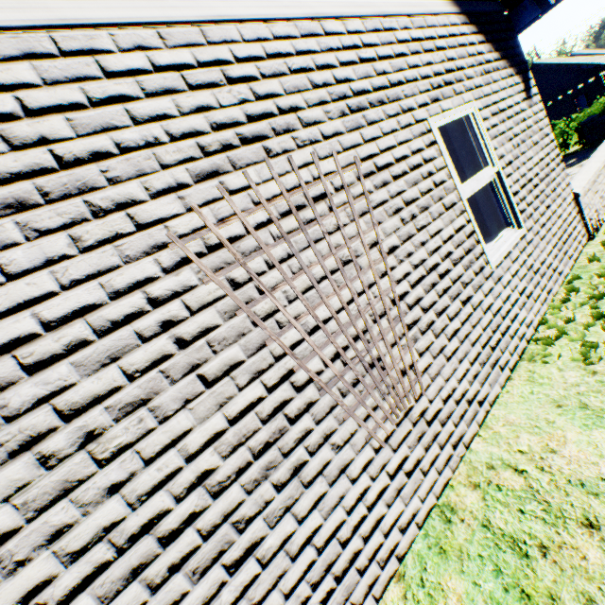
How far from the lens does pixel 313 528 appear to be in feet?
5.60

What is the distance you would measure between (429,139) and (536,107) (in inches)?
116

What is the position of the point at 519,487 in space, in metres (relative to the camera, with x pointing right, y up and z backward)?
(1.47, -1.25, -2.05)

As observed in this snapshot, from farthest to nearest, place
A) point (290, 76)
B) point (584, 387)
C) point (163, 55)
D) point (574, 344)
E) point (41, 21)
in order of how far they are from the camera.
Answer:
point (574, 344) > point (584, 387) > point (290, 76) > point (163, 55) > point (41, 21)

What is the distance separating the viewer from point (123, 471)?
4.22ft

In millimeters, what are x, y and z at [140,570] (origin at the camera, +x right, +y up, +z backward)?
(-682, -1128, -1273)

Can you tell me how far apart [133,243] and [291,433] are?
1.29 meters

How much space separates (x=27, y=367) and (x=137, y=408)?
1.42 feet

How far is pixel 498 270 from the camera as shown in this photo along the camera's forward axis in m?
3.17

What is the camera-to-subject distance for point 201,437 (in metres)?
1.46

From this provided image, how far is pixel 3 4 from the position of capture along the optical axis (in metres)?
1.27

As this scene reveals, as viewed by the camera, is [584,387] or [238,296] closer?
[238,296]

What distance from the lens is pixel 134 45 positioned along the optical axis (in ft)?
5.03

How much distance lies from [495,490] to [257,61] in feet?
10.8

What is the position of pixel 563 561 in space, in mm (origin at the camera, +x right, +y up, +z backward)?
(1379, -1364, -1596)

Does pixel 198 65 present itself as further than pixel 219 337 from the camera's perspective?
Yes

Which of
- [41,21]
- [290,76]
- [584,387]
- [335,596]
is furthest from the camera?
[584,387]

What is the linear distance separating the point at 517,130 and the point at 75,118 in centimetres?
475

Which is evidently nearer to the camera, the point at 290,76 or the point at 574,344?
the point at 290,76

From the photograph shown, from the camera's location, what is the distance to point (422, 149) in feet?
8.95

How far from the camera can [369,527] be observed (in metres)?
1.91

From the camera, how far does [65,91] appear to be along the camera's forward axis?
53.2 inches

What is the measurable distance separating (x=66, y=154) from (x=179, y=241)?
57cm
